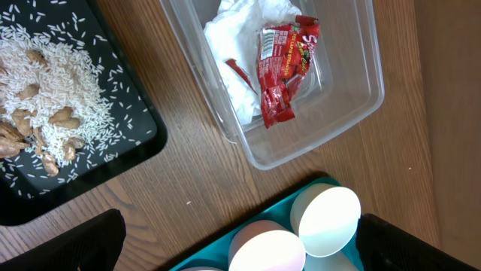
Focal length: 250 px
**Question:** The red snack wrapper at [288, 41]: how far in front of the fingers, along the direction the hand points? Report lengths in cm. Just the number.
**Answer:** 22

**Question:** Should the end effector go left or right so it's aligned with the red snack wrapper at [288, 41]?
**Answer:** right

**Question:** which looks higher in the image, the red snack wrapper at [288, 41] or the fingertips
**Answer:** the red snack wrapper at [288, 41]

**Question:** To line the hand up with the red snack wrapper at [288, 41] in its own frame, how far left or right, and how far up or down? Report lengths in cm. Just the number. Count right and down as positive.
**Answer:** [5, -5]

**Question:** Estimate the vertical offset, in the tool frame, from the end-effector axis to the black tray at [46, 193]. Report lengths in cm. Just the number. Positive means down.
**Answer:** 11

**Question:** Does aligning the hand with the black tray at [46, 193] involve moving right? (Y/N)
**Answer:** N

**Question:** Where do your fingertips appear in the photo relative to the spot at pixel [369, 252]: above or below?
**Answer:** above

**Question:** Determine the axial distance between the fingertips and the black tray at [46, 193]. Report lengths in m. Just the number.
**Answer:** 0.15

